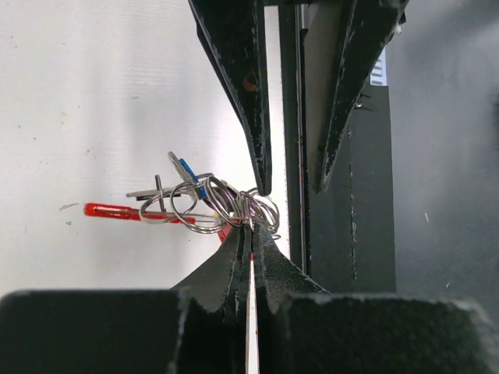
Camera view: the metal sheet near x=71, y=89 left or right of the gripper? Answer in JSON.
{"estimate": "left"}

